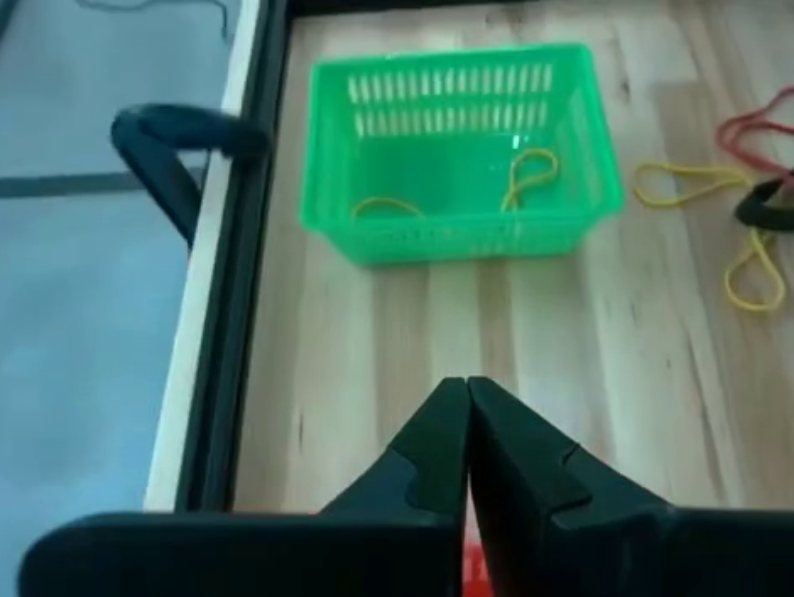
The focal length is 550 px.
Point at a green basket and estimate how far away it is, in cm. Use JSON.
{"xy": [426, 119], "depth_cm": 32.7}
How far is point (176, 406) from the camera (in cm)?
26.2
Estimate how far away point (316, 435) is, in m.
0.265
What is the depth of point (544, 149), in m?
0.321
